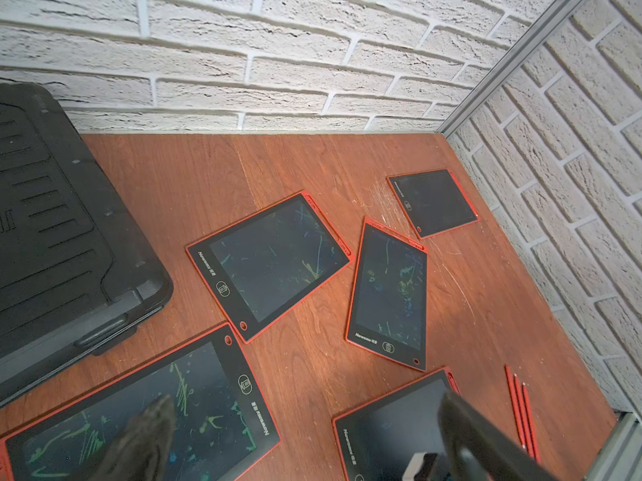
In this image, the depth of the writing tablet seen at [271, 257] is roughly 39.8 cm.
Side to side, the width of the writing tablet seen at [271, 257] is about 14.3 cm.
